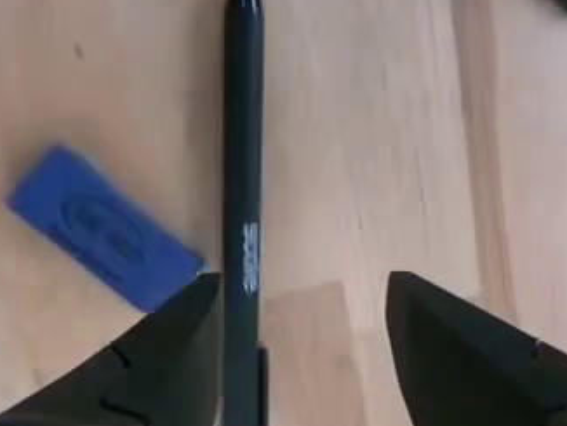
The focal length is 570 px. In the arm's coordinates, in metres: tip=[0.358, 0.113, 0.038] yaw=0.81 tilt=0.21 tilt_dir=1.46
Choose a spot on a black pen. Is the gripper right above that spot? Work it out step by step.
Black pen: pixel (242, 209)
Spot straight below the gripper: (271, 235)
Offset right in the picture ~ -0.008 m
Offset up in the picture ~ 0.009 m
Picture right, in the arm's axes = (cos(yaw), sin(yaw)) = (cos(0.81), sin(0.81)) = (0.689, 0.724)
Picture up, in the arm's axes = (-sin(yaw), cos(yaw)) = (-0.724, 0.689)
Move = offset right * picture right + offset up * picture up = -0.008 * (0.689, 0.724) + 0.009 * (-0.724, 0.689) = (-0.012, 0.000) m
Target = tip + move = (0.358, 0.113) + (-0.012, 0.000) = (0.346, 0.113) m
Distance to move = sqrt((-0.012)**2 + 0.000**2) = 0.012 m
Lined up (within 0.02 m)? 0.012 < 0.02, so yes
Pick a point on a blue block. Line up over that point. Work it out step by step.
Blue block: pixel (101, 226)
Spot straight below the gripper: (271, 235)
Offset right in the picture ~ -0.044 m
Offset up in the picture ~ 0.006 m
Picture right, in the arm's axes = (cos(yaw), sin(yaw)) = (cos(0.81), sin(0.81)) = (0.689, 0.724)
Picture up, in the arm's axes = (-sin(yaw), cos(yaw)) = (-0.724, 0.689)
Move = offset right * picture right + offset up * picture up = -0.044 * (0.689, 0.724) + 0.006 * (-0.724, 0.689) = (-0.035, -0.028) m
Target = tip + move = (0.358, 0.113) + (-0.035, -0.028) = (0.323, 0.085) m
Distance to move = sqrt((-0.035)**2 + (-0.028)**2) = 0.045 m
Lined up before moving (within 0.02 m)? 0.045 >= 0.02, so no
